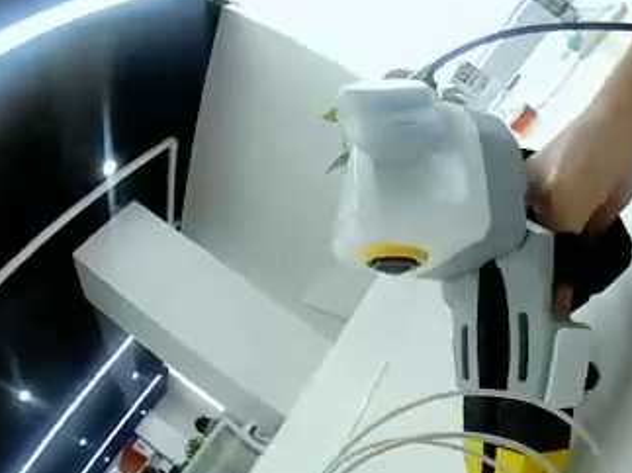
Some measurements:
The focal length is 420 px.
From this vantage point, how far off is the surface at 4,120, in cm?
Answer: 184
From the camera, how far is the surface at 139,368, in cm?
Answer: 458
what's the real distance the surface at 267,257 to the surface at 406,131
[cm]
Answer: 371
Judge whether the surface at 161,298 lies more than 140 centimetres away from the camera.
Answer: Yes.
Check whether the surface at 384,470 lies at a greater depth than the surface at 267,257.
Answer: No.
How do the surface at 406,131 and the surface at 163,53 compare, which is closer to the camera?
Answer: surface at 406,131
